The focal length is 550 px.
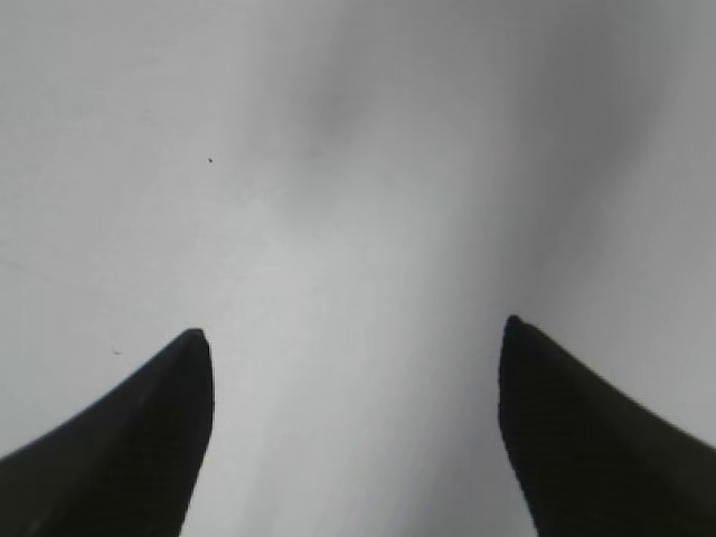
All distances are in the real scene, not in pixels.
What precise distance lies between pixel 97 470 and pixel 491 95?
173mm

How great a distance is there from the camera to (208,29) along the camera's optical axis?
0.19m

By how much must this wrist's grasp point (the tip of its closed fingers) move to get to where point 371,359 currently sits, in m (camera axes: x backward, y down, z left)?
(-0.107, 0.021, -0.006)

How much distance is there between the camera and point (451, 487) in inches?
9.69

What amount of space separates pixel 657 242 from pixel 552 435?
14.9 centimetres

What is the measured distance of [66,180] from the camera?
0.680ft

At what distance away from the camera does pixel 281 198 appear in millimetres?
209

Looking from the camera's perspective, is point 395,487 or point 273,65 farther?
point 395,487

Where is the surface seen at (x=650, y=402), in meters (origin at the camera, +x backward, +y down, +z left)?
(-0.233, 0.065, -0.122)

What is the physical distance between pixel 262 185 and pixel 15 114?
92 mm

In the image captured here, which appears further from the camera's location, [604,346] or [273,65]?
[604,346]

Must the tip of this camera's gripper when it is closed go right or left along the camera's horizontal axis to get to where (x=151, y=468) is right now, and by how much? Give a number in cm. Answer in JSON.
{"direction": "left", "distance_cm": 3.2}

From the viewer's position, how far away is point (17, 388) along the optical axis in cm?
23.2

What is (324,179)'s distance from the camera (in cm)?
20.7

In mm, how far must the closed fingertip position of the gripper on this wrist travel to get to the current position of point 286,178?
104

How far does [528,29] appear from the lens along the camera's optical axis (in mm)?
192

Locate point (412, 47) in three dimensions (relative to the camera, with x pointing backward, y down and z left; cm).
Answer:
(-19.4, -7.1, -1.8)

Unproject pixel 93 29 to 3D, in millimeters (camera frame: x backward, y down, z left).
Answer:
(-193, -76, 93)

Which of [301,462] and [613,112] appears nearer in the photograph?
[613,112]

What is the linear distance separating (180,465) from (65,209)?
0.481 ft

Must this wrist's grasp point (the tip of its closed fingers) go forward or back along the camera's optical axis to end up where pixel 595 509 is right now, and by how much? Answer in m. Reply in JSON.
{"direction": "back", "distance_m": 0.041}

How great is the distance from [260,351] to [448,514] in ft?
0.38

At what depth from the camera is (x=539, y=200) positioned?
21.0 centimetres

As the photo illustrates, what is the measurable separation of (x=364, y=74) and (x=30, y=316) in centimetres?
16.3

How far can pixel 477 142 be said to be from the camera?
203mm
